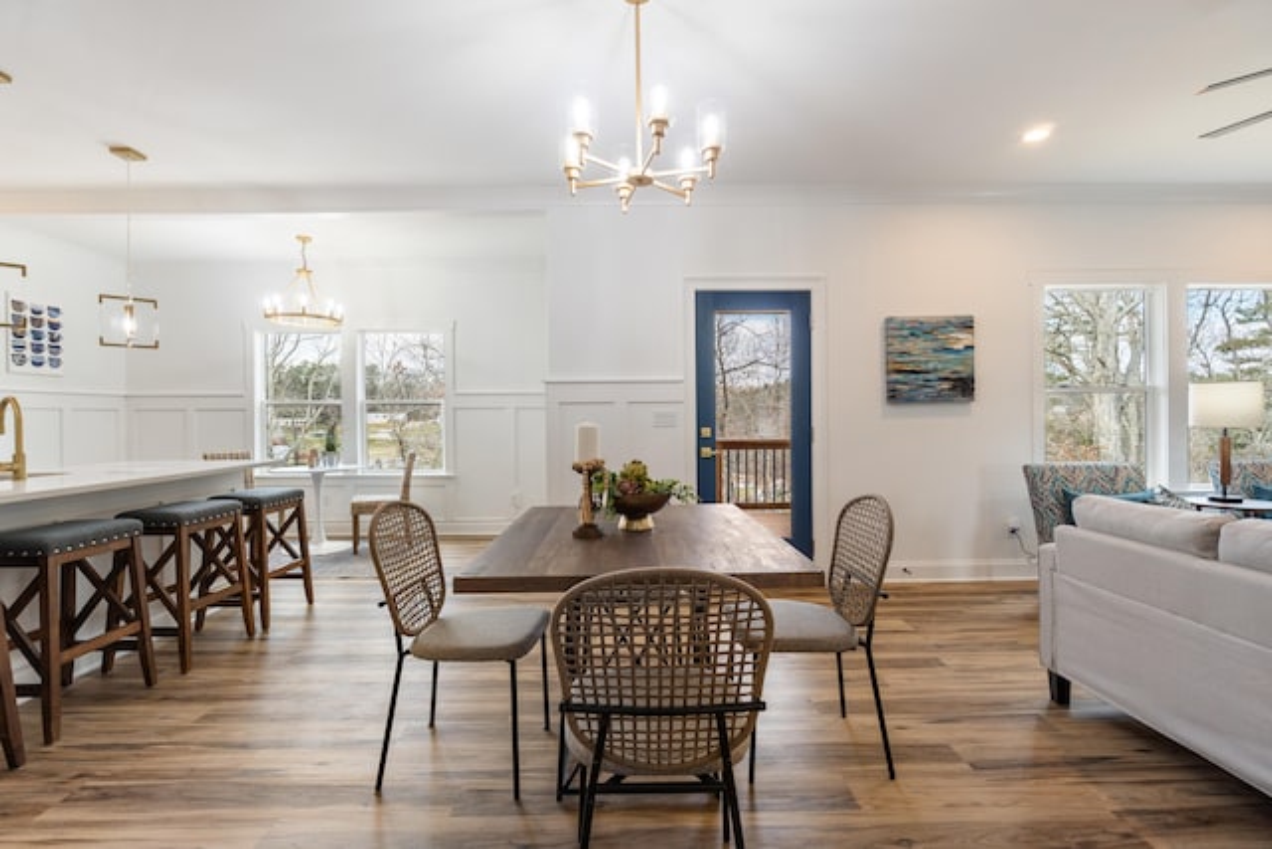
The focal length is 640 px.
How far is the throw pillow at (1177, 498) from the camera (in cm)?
399.8
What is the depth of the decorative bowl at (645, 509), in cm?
227.7
